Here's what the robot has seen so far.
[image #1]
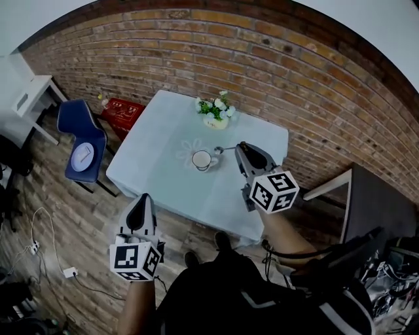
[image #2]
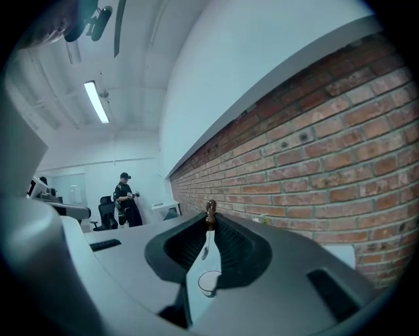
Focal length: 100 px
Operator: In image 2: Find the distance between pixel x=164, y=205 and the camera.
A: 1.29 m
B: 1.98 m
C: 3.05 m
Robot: B
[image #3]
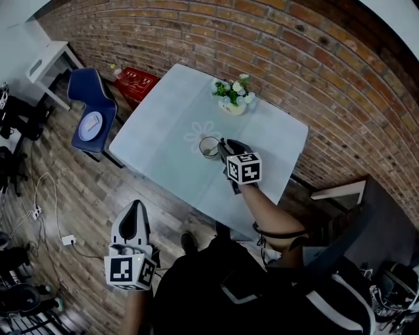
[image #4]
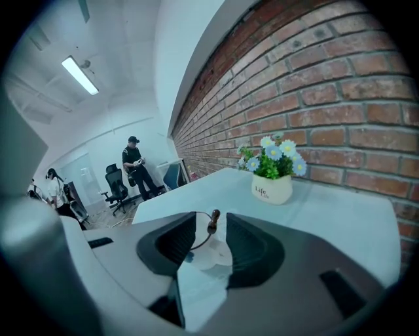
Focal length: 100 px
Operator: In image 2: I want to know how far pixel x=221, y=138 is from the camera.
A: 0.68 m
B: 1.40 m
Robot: A
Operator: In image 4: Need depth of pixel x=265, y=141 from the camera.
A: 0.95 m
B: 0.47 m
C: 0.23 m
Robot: C
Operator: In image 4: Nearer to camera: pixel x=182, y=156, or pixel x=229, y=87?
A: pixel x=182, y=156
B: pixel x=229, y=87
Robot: B
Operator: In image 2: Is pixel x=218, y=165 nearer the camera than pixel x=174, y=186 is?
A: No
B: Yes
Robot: B
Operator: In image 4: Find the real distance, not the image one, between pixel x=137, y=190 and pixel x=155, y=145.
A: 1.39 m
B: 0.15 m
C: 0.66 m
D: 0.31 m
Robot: A
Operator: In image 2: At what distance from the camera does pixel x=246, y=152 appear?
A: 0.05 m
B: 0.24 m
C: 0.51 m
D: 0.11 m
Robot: C
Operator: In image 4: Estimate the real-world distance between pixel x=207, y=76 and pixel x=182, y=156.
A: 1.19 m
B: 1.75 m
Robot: B
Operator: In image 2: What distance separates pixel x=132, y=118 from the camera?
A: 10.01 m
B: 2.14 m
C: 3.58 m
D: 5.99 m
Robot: B
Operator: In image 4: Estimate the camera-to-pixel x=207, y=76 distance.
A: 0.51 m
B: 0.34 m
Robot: A
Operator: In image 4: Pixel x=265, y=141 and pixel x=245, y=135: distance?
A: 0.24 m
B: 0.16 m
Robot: A
